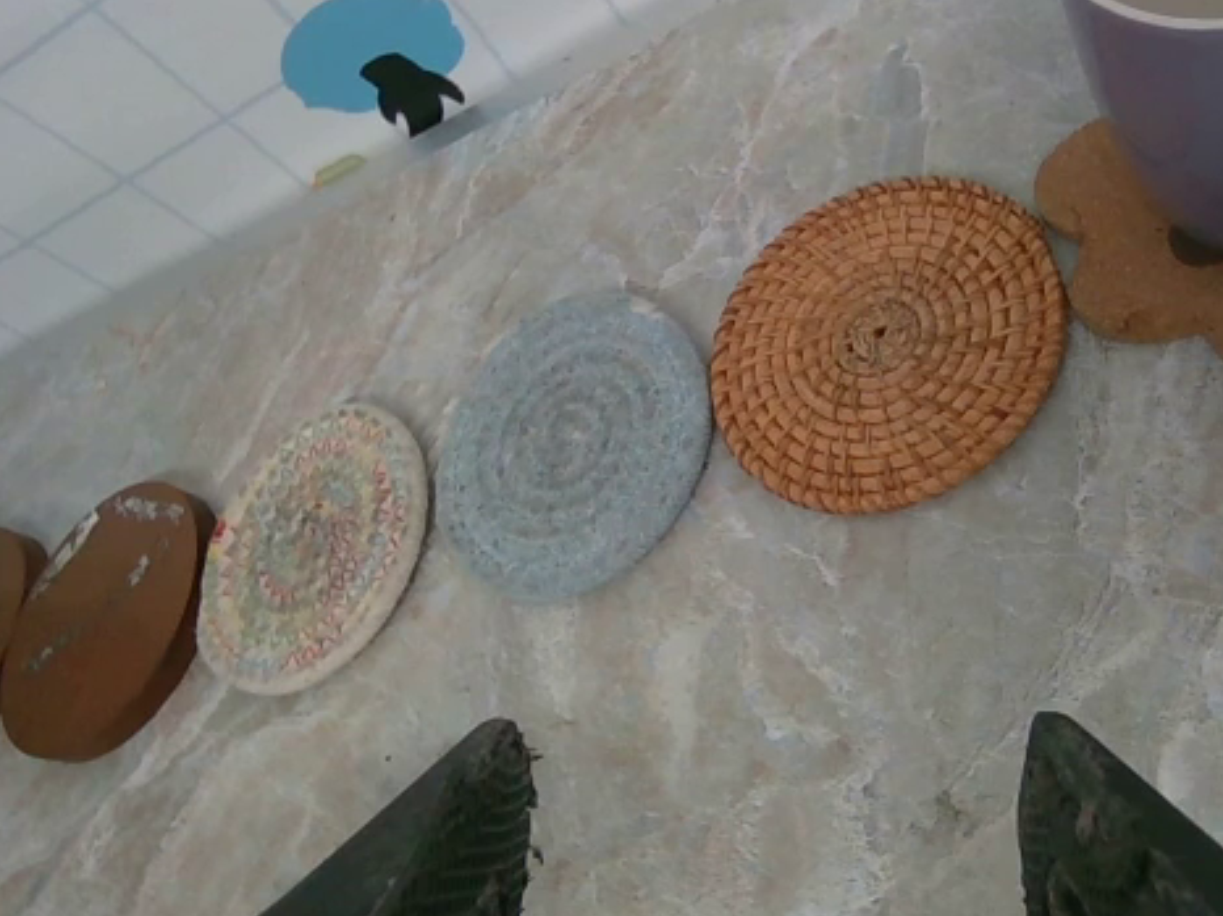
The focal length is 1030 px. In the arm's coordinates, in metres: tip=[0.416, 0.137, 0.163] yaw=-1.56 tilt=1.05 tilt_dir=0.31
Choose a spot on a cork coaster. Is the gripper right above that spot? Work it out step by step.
Cork coaster: pixel (1163, 279)
Going straight down, the gripper lands at: (1106, 893)
Offset right in the picture ≈ 0.038 m
Offset up in the picture ≈ 0.139 m
Picture right, in the arm's axes = (cos(yaw), sin(yaw)) = (cos(-1.56), sin(-1.56)) = (0.011, -1.000)
Picture up, in the arm's axes = (-sin(yaw), cos(yaw)) = (1.000, 0.011)
Move = offset right × picture right + offset up × picture up = 0.038 × (0.011, -1.000) + 0.139 × (1.000, 0.011) = (0.139, -0.036) m
Goal = tip + move = (0.416, 0.137) + (0.139, -0.036) = (0.555, 0.101) m
Length of the move = √(0.139² + (-0.036)²) = 0.144 m
Lined up (within 0.02 m)? 0.144 ≥ 0.02, so no
